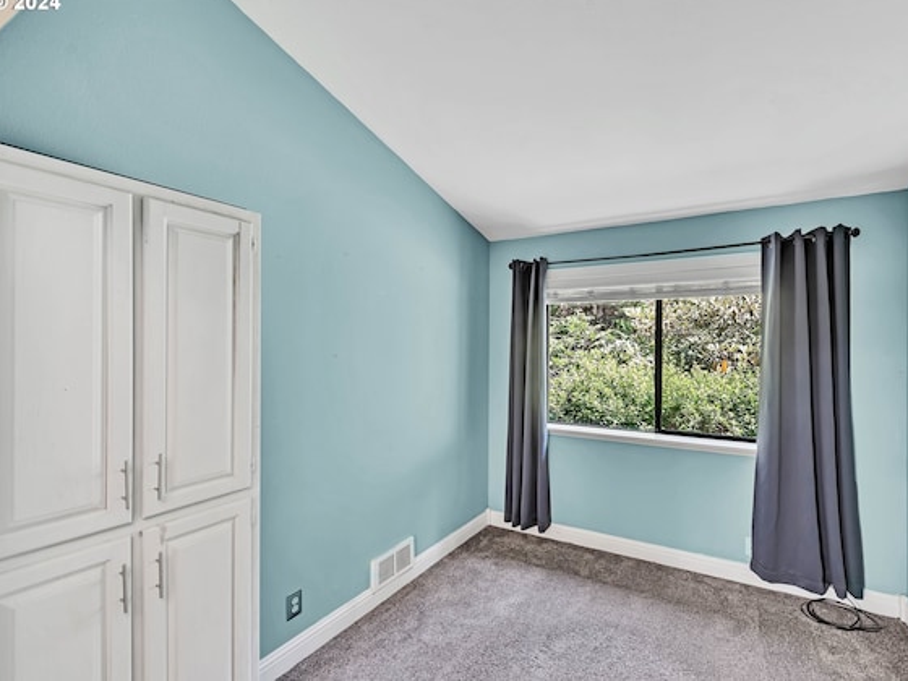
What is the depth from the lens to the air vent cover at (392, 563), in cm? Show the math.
Edge pixels: (412, 537), (372, 589)
Physical size across the line of sight ≈ 37.2 cm
Apparent size = √((412 − 372)² + (589 − 537)²) = 66 px
Focal length ≈ 450 px
Depth = focal length × physical size / apparent size = 450 × 37.2 / 66 = 253.6 cm
